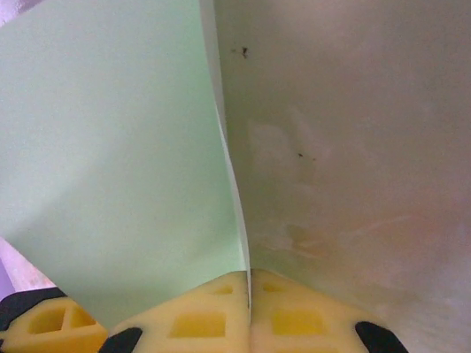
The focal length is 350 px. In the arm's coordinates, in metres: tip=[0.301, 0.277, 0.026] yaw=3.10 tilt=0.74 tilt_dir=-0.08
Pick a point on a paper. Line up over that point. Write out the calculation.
Paper: at (90, 153)
Going straight down, the gripper lands at: (276, 262)
Gap right in the image ≈ -0.041 m
Gap up in the image ≈ 0.033 m
Image right, in the arm's axes = (cos(yaw), sin(yaw)) = (cos(3.10), sin(3.10)) = (-0.999, 0.042)
Image up, in the arm's axes = (-sin(yaw), cos(yaw)) = (-0.042, -0.999)
Move = gap right * image right + gap up * image up = -0.041 * (-0.999, 0.042) + 0.033 * (-0.042, -0.999) = (0.040, -0.035) m
Goal = tip + move = (0.301, 0.277) + (0.040, -0.035) = (0.341, 0.242) m
Distance to move = sqrt(0.040^2 + (-0.035)^2) = 0.053 m
Lined up to begin with (within 0.02 m)? 0.053 >= 0.02, so no
